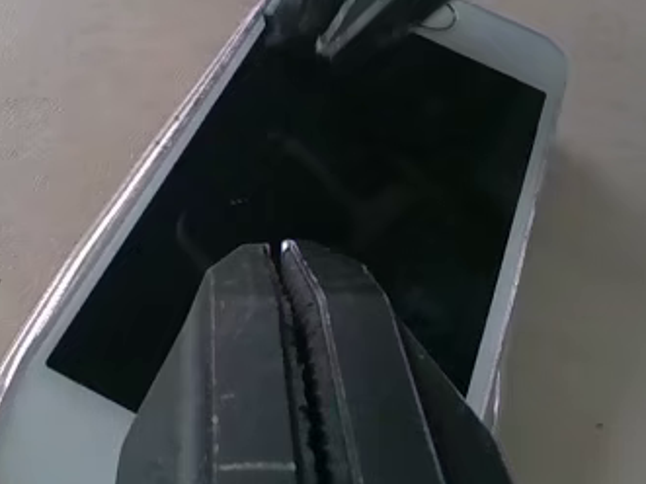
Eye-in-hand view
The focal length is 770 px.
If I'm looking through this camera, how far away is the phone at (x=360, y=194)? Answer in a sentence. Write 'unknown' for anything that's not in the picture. Relative to the camera, the phone at (x=360, y=194) sits at a depth of 12.7 centimetres.
